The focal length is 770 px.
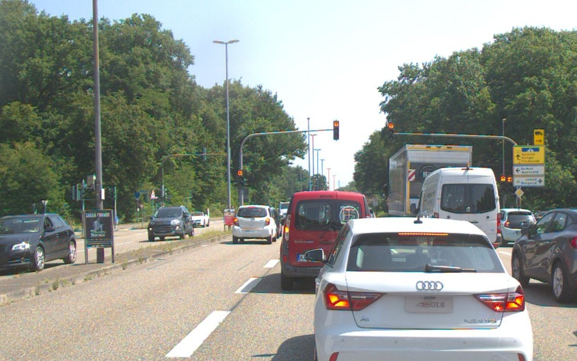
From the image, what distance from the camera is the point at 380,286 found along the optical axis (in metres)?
5.65

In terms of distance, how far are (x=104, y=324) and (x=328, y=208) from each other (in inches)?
205

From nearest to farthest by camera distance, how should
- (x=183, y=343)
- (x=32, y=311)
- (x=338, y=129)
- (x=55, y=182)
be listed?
(x=183, y=343), (x=32, y=311), (x=338, y=129), (x=55, y=182)

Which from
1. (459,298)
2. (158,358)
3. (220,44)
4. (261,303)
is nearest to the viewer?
(459,298)

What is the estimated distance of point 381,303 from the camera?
5.71 m

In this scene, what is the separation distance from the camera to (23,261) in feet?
66.5

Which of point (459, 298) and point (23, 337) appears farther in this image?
point (23, 337)

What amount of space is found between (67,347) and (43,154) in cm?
7333

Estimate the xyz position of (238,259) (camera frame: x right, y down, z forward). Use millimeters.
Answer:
(-1448, 2174, 22538)

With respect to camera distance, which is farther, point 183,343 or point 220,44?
point 220,44

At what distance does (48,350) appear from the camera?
27.0 feet

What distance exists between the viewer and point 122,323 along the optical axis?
33.6ft

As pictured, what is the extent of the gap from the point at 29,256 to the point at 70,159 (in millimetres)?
63535

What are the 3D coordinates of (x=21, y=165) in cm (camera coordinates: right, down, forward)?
(-2598, -137, 7823)

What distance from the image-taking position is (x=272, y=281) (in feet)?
52.6

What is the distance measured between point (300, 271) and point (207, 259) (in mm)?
8890

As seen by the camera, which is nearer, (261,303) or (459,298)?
(459,298)

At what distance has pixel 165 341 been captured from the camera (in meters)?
8.81

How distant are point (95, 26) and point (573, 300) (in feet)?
42.5

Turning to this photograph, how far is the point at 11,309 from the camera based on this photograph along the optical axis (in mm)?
11477

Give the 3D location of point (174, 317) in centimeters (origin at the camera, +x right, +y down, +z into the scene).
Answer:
(-156, 181, 1084)

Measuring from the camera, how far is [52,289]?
45.2 ft

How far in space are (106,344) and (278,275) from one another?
8.72 metres
